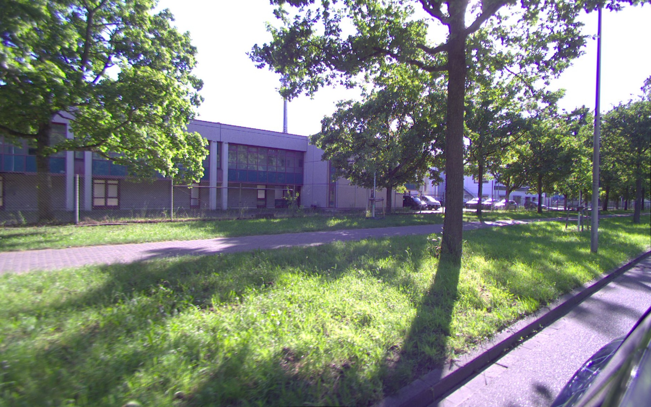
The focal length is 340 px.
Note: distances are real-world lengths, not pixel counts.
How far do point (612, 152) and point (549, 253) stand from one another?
20327mm

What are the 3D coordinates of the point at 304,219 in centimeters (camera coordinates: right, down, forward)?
(-74, 88, 1532)

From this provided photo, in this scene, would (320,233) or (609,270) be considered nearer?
(609,270)

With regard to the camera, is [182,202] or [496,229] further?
[182,202]

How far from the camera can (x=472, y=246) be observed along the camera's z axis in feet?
30.1

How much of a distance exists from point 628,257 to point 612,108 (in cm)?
2043

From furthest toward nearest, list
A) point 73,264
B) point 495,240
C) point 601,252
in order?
point 495,240, point 601,252, point 73,264

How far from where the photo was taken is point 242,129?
33.1 metres

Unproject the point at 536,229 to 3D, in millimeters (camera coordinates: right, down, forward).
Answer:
(9302, 1257, 14561)

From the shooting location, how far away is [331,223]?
44.9ft

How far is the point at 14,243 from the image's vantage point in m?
7.24

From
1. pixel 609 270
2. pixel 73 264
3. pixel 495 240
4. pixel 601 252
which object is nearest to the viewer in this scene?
pixel 73 264

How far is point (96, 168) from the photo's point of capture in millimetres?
26425

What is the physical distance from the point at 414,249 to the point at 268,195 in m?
31.4

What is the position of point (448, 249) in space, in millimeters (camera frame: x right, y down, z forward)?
(2844, 1081, 7539)

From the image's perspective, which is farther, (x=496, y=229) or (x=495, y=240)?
(x=496, y=229)

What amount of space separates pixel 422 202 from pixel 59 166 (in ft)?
88.8

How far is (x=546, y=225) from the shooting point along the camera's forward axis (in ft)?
52.3

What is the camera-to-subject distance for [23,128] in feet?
42.5

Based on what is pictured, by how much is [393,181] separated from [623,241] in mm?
13176

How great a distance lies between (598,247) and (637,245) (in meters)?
1.78

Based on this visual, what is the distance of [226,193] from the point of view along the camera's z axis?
3215cm

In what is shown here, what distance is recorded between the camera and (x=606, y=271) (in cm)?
681
